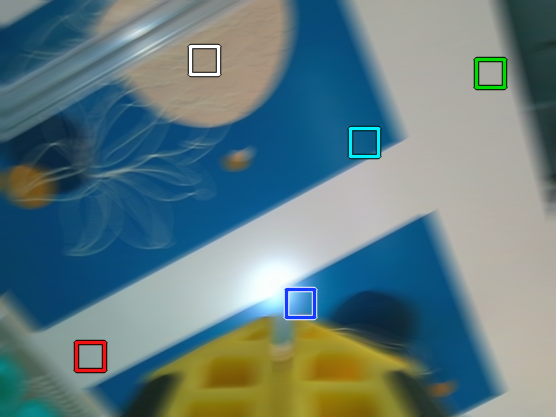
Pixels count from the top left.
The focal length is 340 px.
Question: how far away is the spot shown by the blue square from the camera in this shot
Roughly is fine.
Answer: The camera sees the spot shown by the blue square at a depth of 55 cm.

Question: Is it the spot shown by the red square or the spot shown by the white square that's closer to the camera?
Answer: Between the spot shown by the white square and the spot shown by the red square, the nearer to the camera turns out to be the spot shown by the white square.

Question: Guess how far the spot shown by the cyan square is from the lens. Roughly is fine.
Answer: Seen from the camera, the spot shown by the cyan square lies at a depth of 48 cm.

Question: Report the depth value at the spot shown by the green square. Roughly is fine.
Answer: The range from the camera to the spot shown by the green square is 47 cm.

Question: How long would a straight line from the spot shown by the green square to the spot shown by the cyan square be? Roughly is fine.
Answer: The vector from the spot shown by the green square to the spot shown by the cyan square has a length of 20 cm.

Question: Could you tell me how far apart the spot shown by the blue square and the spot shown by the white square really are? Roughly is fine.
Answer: A string stretched from the spot shown by the blue square to the spot shown by the white square would measure 38 cm.

